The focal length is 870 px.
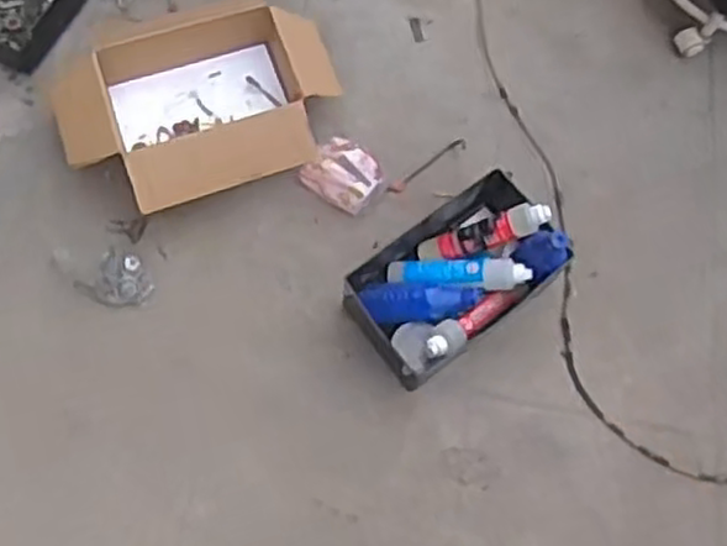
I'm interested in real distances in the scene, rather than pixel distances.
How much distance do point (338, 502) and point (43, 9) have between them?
104.4 cm

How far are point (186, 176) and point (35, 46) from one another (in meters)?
0.427

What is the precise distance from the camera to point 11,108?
158.1 centimetres

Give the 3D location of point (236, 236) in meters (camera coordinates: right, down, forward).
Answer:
(-0.221, -0.067, 1.511)

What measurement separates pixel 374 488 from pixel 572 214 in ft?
2.109

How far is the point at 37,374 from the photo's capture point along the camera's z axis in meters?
1.398

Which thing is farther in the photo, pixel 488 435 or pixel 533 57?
pixel 533 57

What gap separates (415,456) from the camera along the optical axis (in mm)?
1422

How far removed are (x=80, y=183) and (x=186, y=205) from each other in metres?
0.194

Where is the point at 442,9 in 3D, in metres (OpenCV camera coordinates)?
(0.162, -0.541, 1.732)

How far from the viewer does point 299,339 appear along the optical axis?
147.4 centimetres

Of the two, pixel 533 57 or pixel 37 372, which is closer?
pixel 37 372

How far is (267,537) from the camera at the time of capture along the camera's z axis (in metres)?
1.365

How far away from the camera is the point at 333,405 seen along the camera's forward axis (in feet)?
4.739

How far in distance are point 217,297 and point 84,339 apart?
22.4cm

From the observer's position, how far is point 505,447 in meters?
1.432

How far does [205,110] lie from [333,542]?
0.769 m

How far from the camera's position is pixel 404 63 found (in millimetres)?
1654

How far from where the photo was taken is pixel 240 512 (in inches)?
54.19

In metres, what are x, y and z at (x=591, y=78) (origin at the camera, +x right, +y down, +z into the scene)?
(0.457, -0.392, 1.719)

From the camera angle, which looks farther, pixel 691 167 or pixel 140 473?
pixel 691 167
